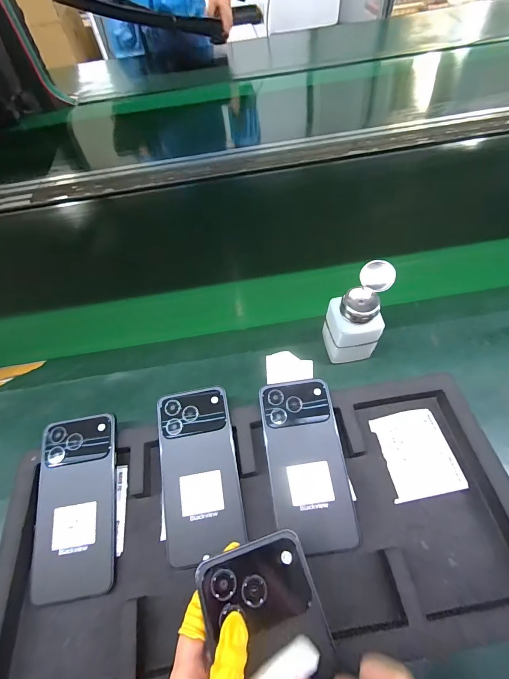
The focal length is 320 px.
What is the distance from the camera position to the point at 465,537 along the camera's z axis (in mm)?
300

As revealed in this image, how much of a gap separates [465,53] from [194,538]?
8.271 feet

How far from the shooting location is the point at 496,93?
170.8 centimetres

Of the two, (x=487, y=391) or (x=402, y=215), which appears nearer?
(x=487, y=391)

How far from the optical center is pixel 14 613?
281 mm

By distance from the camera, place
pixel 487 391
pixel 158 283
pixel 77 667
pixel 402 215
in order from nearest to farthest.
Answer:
pixel 77 667 → pixel 487 391 → pixel 402 215 → pixel 158 283

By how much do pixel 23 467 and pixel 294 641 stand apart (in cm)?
30.7

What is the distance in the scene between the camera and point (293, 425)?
33.5 centimetres

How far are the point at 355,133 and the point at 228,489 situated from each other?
0.788 meters

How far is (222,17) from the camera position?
1010 mm

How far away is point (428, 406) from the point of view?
0.365 meters

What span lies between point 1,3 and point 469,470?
4.588 feet

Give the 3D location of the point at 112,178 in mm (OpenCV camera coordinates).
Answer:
(-322, -364, 723)

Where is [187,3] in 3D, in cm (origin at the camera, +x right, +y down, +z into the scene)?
(-23.5, -116.8, 111.1)

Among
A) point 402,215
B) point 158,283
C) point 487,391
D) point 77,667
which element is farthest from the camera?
point 158,283

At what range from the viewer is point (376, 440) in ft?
1.140

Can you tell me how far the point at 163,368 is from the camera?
0.430m

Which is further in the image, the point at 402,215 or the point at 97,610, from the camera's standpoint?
the point at 402,215

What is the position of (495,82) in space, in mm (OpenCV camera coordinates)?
(1272, -1351, 1684)

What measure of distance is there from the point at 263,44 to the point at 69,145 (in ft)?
3.347

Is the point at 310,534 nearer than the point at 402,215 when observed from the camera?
Yes

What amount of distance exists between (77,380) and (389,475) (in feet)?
1.292

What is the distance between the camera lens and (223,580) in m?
0.215
